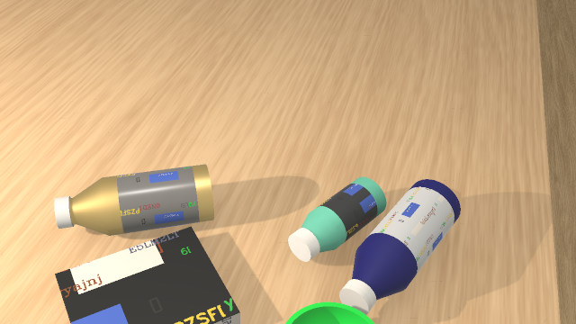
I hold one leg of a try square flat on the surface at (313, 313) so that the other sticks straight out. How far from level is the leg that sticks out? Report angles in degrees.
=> 9 degrees
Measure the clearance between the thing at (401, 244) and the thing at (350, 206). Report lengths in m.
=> 0.011m
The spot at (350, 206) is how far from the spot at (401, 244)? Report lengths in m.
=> 0.071m
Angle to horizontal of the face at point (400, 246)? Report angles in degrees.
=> 16 degrees
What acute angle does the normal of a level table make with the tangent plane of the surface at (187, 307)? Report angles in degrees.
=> 90 degrees
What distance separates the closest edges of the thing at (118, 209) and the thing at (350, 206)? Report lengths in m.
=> 0.079m
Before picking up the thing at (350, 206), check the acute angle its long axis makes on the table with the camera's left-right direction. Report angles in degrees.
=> 45 degrees
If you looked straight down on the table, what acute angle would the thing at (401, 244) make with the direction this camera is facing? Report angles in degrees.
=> 34 degrees
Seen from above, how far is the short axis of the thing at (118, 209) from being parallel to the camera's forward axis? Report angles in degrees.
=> 15 degrees
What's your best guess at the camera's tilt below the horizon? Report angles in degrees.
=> 41 degrees
